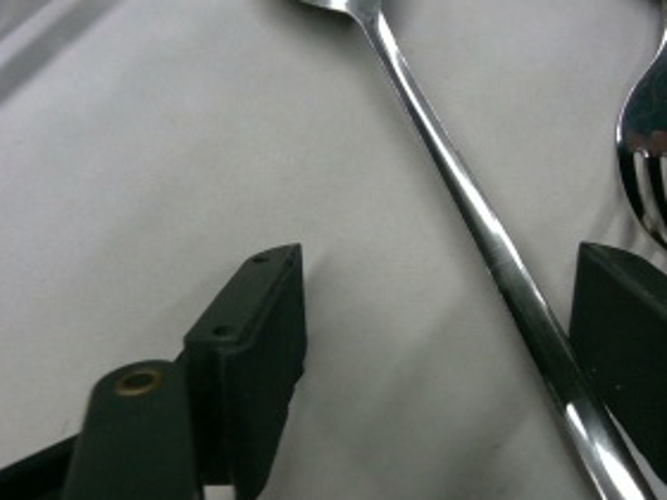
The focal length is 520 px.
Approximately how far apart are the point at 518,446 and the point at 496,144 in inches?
2.64

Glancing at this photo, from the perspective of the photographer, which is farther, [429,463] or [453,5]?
[453,5]

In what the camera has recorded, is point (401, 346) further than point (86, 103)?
No

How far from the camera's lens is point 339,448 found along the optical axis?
10.3cm

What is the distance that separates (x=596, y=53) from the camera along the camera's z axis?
12.3cm

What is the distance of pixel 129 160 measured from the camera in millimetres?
123

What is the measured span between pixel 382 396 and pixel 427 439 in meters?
0.012

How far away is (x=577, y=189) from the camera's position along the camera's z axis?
0.114 metres

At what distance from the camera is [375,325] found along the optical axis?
0.109 m

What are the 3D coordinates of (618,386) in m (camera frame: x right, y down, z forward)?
(0.045, 0.022, 0.077)

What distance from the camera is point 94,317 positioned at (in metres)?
0.113

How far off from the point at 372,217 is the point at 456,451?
52 millimetres

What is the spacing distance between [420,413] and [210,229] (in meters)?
0.059

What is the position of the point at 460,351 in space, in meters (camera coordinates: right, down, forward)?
(0.027, 0.021, 0.106)

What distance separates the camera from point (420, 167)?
11.8 cm

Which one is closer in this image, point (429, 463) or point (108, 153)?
point (429, 463)

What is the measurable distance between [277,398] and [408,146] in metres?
0.067

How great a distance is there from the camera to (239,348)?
6.5 centimetres

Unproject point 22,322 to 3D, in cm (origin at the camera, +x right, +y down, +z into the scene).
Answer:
(-6.3, 1.5, 11.4)

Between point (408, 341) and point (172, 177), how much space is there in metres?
0.064

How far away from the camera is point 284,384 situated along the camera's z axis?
0.082 meters
